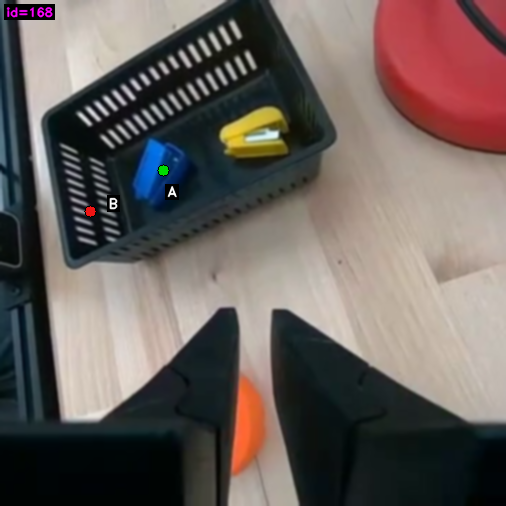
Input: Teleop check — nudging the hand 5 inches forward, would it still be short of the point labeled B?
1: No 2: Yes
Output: 2: Yes
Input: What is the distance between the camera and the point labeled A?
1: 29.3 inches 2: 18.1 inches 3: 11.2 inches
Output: 3: 11.2 inches
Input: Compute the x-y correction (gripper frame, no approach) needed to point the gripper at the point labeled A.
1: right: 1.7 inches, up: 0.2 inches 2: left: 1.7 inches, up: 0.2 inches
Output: 2: left: 1.7 inches, up: 0.2 inches
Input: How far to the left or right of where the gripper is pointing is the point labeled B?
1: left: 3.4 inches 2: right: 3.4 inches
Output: 1: left: 3.4 inches
